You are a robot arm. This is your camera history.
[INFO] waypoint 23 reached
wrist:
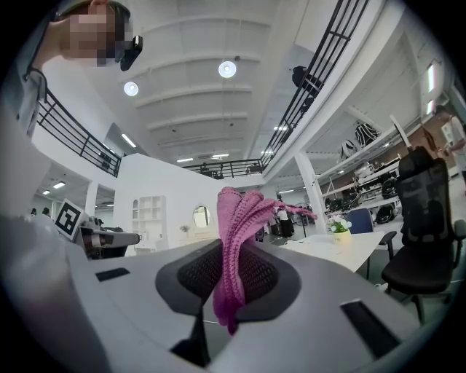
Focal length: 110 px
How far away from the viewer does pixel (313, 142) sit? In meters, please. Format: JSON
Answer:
{"answer_m": 2.14}
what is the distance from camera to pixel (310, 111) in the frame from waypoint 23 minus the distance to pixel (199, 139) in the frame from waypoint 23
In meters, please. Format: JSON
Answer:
{"answer_m": -4.96}
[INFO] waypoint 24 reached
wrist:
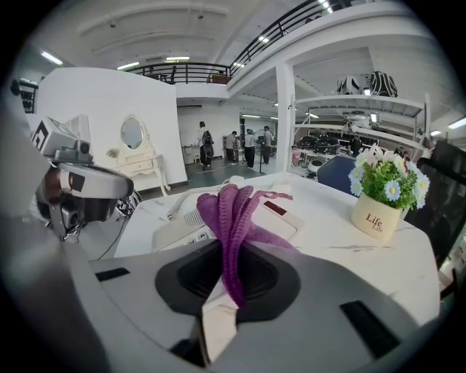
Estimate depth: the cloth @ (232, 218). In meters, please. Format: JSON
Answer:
{"answer_m": 0.09}
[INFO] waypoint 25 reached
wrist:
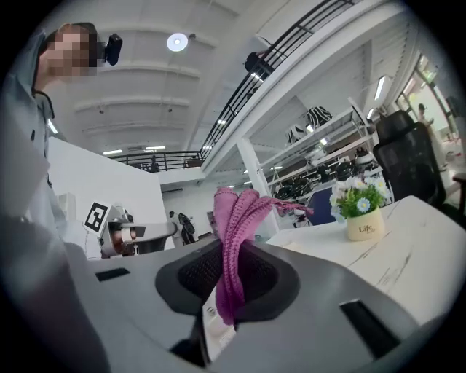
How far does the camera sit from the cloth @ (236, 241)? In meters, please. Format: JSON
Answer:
{"answer_m": 0.09}
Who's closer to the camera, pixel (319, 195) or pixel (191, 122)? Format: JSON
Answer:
{"answer": "pixel (319, 195)"}
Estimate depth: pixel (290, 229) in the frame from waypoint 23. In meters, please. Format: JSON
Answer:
{"answer_m": 4.46}
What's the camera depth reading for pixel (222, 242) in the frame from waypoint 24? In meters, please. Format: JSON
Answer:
{"answer_m": 0.08}
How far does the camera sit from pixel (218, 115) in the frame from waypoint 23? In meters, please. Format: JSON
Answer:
{"answer_m": 5.42}
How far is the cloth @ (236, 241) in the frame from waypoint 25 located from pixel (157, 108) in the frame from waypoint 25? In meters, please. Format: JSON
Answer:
{"answer_m": 6.62}
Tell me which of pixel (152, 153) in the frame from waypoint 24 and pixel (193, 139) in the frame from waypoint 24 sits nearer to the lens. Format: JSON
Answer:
{"answer": "pixel (152, 153) in the frame from waypoint 24"}
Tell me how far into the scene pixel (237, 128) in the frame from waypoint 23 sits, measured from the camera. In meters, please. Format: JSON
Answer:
{"answer_m": 6.41}
